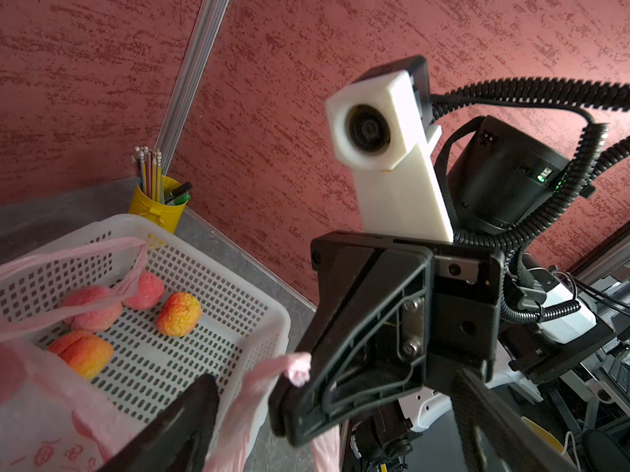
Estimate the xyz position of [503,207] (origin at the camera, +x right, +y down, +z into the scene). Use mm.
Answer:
(119, -17, 159)

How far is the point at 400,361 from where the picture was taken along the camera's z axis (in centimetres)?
11.9

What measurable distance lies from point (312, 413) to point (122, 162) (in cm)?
78.2

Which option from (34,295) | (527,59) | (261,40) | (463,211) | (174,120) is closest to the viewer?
(463,211)

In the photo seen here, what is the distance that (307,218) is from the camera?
2.417 feet

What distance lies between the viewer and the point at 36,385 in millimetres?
285

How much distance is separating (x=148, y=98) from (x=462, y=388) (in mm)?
765

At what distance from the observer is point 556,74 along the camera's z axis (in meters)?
0.485

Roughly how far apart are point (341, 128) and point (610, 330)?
418 mm

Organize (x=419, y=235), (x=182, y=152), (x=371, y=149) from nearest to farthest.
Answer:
1. (x=371, y=149)
2. (x=419, y=235)
3. (x=182, y=152)

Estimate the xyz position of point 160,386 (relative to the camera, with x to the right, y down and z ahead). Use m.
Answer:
(-0.232, 0.215, 0.423)

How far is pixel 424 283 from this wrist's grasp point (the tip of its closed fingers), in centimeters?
5.6

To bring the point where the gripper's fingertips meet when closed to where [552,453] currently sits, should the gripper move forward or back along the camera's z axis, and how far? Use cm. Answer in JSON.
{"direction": "back", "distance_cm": 3.8}

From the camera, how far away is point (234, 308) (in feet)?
1.740

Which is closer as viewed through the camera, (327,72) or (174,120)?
(327,72)

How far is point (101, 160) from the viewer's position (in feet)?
2.040

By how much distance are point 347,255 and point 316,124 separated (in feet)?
1.874

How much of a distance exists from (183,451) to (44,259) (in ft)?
1.378

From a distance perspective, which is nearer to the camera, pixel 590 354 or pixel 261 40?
pixel 590 354

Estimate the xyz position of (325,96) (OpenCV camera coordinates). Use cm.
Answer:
(2.6, -30.5, 61.6)

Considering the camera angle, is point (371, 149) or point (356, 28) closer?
point (371, 149)

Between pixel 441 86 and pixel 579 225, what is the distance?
435mm

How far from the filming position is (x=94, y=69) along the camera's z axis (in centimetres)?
49.0

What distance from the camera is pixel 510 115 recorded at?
0.530 meters

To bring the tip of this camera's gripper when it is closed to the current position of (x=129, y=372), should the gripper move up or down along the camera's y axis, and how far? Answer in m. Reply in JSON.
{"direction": "down", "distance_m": 0.139}

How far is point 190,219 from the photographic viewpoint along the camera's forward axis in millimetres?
718

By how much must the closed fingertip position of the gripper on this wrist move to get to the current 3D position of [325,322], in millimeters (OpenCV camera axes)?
(-3, -17, 12)
